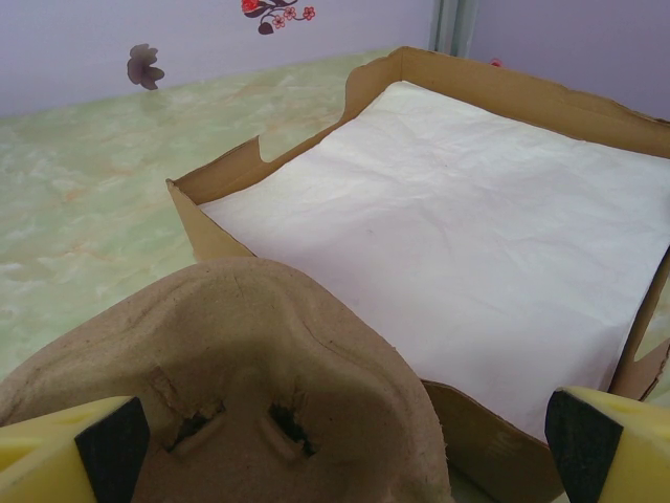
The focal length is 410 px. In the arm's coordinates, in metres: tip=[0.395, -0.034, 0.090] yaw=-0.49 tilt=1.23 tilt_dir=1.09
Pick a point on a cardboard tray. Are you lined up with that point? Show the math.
Cardboard tray: pixel (369, 87)
Going straight down, the gripper lands at: (349, 449)
Offset right in the picture ≈ 0.022 m
Offset up in the picture ≈ 0.248 m
Picture right, in the arm's axes = (cos(yaw), sin(yaw)) = (cos(-0.49), sin(-0.49)) = (0.882, -0.471)
Picture up, in the arm's axes = (-sin(yaw), cos(yaw)) = (0.471, 0.882)
Move = offset right * picture right + offset up * picture up = 0.022 * (0.882, -0.471) + 0.248 * (0.471, 0.882) = (0.136, 0.208) m
Target = tip + move = (0.395, -0.034) + (0.136, 0.208) = (0.531, 0.174) m
Length of the move = sqrt(0.136^2 + 0.208^2) = 0.249 m
Lined up (within 0.02 m)? 0.249 >= 0.02, so no
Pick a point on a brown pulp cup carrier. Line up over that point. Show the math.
Brown pulp cup carrier: pixel (242, 367)
Going straight down, the gripper lands at: (349, 449)
Offset right in the picture ≈ -0.032 m
Offset up in the picture ≈ 0.025 m
Picture right, in the arm's axes = (cos(yaw), sin(yaw)) = (cos(-0.49), sin(-0.49)) = (0.882, -0.471)
Picture up, in the arm's axes = (-sin(yaw), cos(yaw)) = (0.471, 0.882)
Move = offset right * picture right + offset up * picture up = -0.032 * (0.882, -0.471) + 0.025 * (0.471, 0.882) = (-0.016, 0.037) m
Target = tip + move = (0.395, -0.034) + (-0.016, 0.037) = (0.379, 0.003) m
Length of the move = sqrt((-0.016)^2 + 0.037^2) = 0.040 m
Lined up already (within 0.02 m)? 0.040 >= 0.02, so no
